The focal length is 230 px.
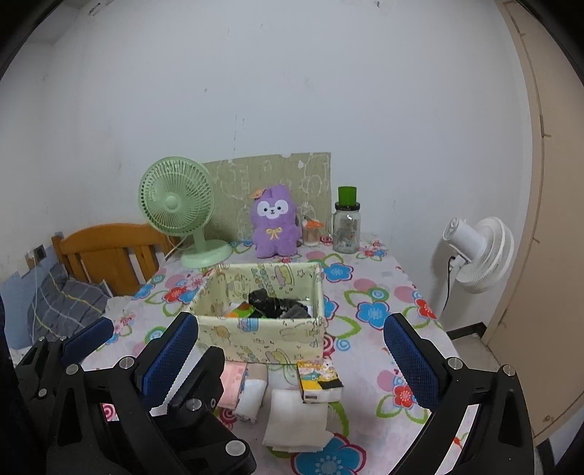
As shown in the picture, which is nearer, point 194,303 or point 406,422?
point 406,422

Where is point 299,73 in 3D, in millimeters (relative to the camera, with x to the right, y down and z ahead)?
(30, -553, 549)

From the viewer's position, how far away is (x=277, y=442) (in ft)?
0.615

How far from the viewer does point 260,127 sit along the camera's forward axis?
2.072 feet

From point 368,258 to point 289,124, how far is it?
47.2 cm

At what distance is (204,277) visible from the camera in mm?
577

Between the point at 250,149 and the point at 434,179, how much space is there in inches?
25.90

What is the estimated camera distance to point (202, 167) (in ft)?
1.634

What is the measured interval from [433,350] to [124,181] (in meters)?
0.998

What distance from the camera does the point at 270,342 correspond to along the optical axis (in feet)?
0.956

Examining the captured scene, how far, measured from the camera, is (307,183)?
70.9 centimetres

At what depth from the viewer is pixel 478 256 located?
57.3 cm

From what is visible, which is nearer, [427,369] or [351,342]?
[427,369]

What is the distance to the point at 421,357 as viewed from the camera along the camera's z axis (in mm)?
70

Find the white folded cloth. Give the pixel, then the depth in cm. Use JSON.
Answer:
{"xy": [298, 420], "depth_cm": 21.1}

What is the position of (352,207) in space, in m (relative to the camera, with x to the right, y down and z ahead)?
(0.170, -0.117, 0.591)

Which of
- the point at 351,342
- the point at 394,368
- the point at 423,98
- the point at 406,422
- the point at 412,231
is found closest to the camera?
the point at 406,422

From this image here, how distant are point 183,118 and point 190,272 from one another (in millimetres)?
517
